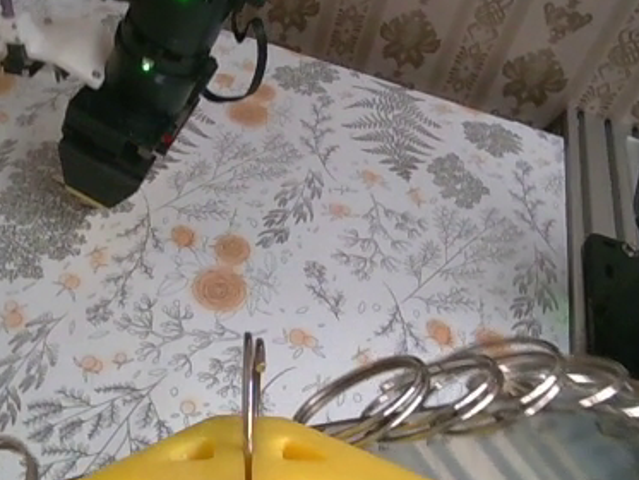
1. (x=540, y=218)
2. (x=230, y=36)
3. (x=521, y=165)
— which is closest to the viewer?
(x=540, y=218)

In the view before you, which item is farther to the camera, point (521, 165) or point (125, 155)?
point (521, 165)

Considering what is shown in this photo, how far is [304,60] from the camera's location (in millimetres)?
721

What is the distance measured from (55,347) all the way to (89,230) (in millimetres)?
105

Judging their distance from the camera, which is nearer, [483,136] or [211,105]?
[211,105]

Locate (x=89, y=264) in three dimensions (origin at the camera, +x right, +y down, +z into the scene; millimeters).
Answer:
(-166, 18, 467)

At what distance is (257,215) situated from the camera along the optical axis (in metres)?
0.54

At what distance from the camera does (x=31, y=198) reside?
496mm

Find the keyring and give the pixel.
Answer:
(485,383)

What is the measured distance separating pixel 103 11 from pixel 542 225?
50.3 cm

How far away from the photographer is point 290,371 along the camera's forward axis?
0.45 meters

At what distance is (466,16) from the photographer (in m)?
0.72

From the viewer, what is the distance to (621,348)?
0.52 meters

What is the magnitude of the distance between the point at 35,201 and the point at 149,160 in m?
0.13

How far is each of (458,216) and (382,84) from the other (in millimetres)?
197

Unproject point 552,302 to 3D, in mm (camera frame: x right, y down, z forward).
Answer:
(181, 48, 554)

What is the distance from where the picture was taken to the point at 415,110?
70.0 cm

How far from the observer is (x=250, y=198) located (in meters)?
0.55
